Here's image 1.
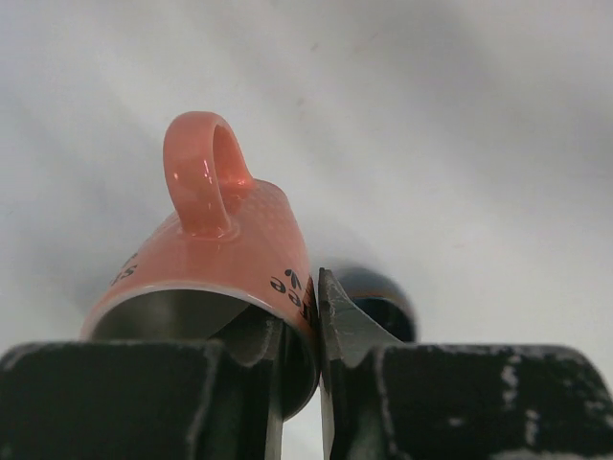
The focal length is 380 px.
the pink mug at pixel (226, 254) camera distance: 9.8 centimeters
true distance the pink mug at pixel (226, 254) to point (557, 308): 36.7 centimeters
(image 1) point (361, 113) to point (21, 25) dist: 29.9 centimeters
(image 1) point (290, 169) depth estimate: 33.4 centimeters
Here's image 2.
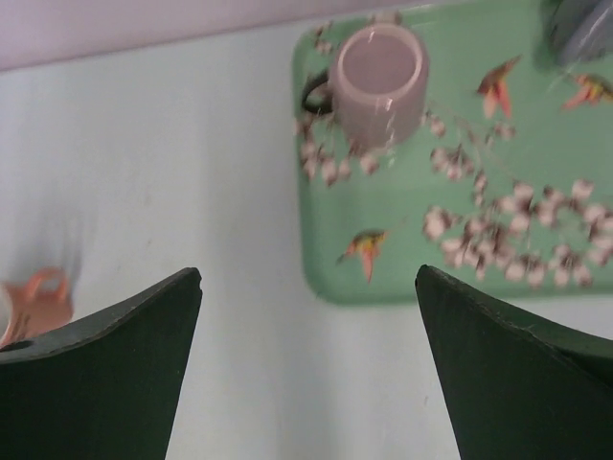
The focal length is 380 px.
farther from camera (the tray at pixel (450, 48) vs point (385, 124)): the tray at pixel (450, 48)
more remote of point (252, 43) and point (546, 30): point (252, 43)
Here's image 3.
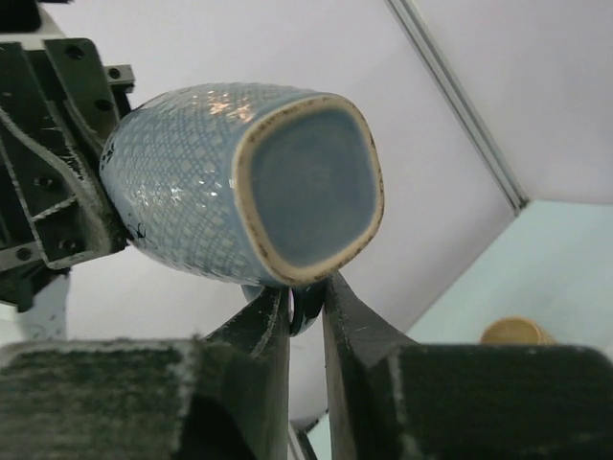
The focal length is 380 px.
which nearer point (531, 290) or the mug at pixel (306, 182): the mug at pixel (306, 182)
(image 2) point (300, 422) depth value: 37.1 centimeters
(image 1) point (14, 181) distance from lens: 34.2 centimeters
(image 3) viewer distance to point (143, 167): 10.6 centimeters
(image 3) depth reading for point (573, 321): 55.6 centimeters
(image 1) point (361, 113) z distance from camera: 32.3 centimeters
